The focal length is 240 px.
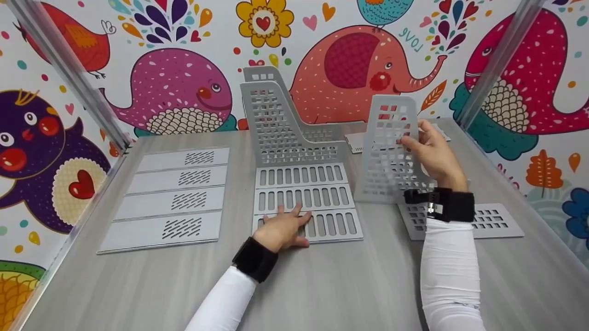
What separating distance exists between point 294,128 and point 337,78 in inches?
9.68

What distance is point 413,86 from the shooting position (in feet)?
2.507

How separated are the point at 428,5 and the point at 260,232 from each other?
26.98 inches

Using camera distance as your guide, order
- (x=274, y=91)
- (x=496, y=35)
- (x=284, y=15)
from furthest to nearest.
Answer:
(x=496, y=35) → (x=284, y=15) → (x=274, y=91)

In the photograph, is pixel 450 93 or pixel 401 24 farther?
pixel 450 93

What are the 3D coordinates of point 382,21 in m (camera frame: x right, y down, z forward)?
(0.229, -0.365, 0.627)

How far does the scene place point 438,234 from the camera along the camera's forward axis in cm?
42.7

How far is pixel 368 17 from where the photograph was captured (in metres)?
0.619

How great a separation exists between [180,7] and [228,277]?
2.022 ft

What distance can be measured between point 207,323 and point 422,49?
82.4cm

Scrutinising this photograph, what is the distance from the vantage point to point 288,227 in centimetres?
47.4

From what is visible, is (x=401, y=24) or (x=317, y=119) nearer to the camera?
(x=401, y=24)

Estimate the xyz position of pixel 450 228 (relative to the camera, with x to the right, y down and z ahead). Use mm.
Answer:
(272, 116, 418)

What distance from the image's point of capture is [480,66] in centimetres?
73.4

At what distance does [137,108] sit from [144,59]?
17.3 cm

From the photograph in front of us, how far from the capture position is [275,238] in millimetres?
439

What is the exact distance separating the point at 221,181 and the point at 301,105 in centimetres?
35.2

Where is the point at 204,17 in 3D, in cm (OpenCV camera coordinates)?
(-22.6, -35.7, 59.7)

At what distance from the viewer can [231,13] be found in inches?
23.41

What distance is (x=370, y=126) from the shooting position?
50.1 centimetres

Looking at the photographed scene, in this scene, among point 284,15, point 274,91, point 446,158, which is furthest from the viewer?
point 284,15

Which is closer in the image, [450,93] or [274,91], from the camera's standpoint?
[274,91]

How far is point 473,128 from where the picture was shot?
850mm
